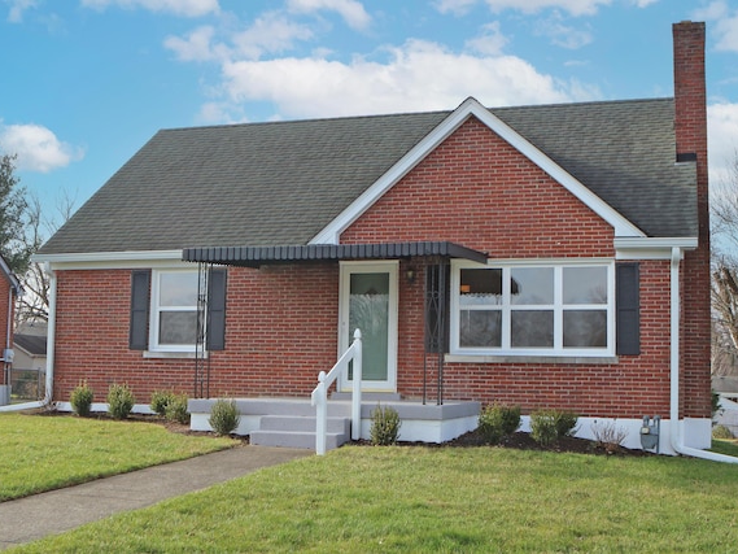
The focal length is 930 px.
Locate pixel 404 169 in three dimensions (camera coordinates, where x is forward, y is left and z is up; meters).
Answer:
(15.51, -0.58, 1.80)

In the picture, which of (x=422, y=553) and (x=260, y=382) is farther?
(x=260, y=382)

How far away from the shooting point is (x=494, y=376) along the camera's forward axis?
15.0m

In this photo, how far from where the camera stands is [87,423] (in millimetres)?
15149

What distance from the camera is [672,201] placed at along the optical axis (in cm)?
1496

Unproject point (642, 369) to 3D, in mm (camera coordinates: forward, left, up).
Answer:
(14326, -4229, -1423)

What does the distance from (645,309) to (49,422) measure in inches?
384

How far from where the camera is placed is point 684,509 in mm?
9354

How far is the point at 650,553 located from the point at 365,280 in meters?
8.96

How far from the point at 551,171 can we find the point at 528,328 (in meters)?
2.55

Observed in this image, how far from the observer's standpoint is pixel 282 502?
8.93 meters

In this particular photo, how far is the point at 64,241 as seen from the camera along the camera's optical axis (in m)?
18.1

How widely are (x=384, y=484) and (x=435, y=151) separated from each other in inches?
279

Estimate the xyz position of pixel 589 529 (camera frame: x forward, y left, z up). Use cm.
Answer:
(827, -197, -226)

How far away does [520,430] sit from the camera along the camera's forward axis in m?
14.6

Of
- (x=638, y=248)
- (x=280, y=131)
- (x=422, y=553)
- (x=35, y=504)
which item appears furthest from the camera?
(x=280, y=131)

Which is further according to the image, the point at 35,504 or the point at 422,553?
the point at 35,504

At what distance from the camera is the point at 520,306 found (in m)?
15.1

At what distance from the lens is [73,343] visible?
1783cm

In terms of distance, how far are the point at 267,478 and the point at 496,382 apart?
18.8ft

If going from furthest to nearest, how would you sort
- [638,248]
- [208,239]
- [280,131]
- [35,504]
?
[280,131] → [208,239] → [638,248] → [35,504]

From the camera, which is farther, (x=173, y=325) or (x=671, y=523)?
(x=173, y=325)

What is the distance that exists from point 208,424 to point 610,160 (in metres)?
8.30
